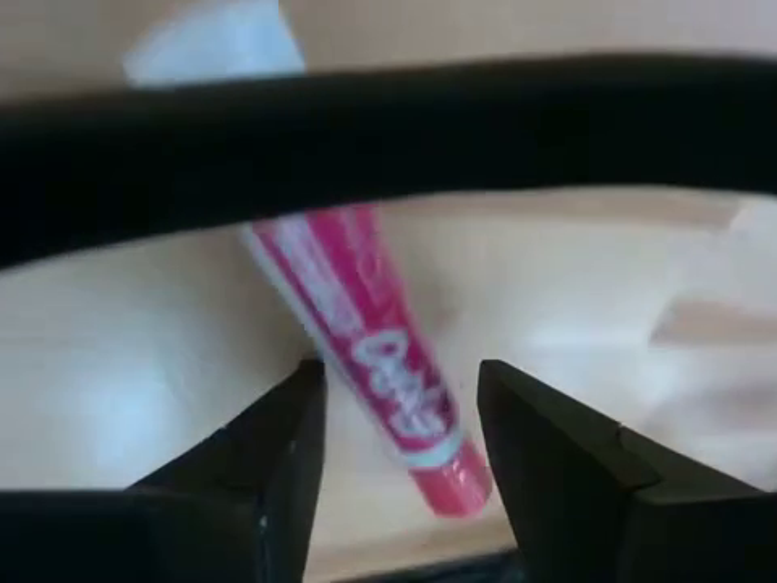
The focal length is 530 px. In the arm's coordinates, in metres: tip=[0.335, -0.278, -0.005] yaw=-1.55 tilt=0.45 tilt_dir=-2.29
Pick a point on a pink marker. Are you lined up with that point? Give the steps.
Pink marker: pixel (365, 334)
Where the gripper would land: (408, 387)
Gap right in the image: about -0.012 m
Gap up in the image: about 0.026 m
Image right, in the arm's axes = (cos(yaw), sin(yaw)) = (cos(-1.55), sin(-1.55)) = (0.021, -1.000)
Image up, in the arm's axes = (-sin(yaw), cos(yaw)) = (1.000, 0.021)
Move = gap right * image right + gap up * image up = -0.012 * (0.021, -1.000) + 0.026 * (1.000, 0.021) = (0.026, 0.013) m
Target = tip + move = (0.335, -0.278) + (0.026, 0.013) = (0.361, -0.265) m
Distance to move = sqrt(0.026^2 + 0.013^2) = 0.029 m
Lined up (within 0.02 m)? 0.029 >= 0.02, so no
